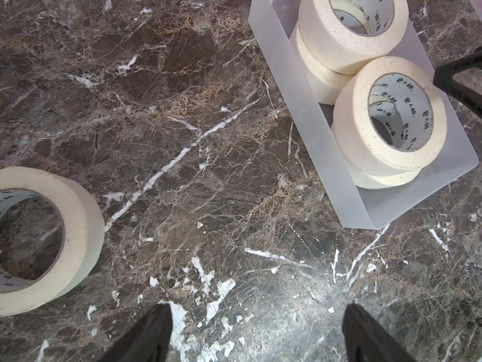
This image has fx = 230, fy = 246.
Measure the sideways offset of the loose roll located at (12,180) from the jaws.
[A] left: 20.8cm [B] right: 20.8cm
[A] left: 20.8cm
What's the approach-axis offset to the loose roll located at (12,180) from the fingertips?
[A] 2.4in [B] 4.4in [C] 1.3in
[B] 4.4in
